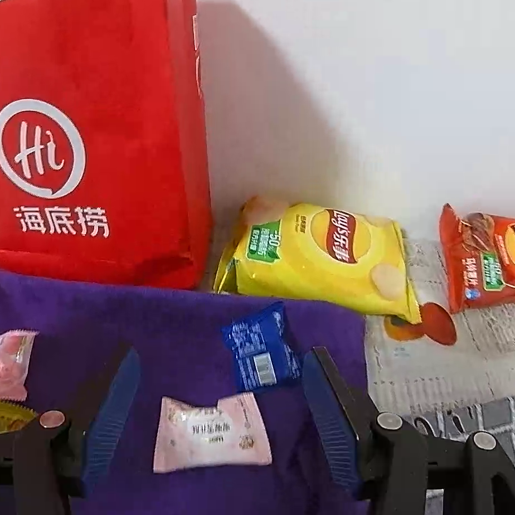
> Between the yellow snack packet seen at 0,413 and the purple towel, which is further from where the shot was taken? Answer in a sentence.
The purple towel is more distant.
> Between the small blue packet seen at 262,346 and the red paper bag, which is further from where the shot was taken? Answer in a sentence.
The small blue packet is more distant.
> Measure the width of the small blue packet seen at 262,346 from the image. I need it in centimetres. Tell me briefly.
Roughly 4.1 cm.
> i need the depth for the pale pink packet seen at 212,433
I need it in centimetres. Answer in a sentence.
The depth is 20.6 cm.
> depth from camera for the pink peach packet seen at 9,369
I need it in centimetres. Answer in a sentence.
The camera is 23.3 cm from the pink peach packet seen at 9,369.
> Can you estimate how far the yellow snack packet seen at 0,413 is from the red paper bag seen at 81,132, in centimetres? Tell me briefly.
About 19.6 cm apart.
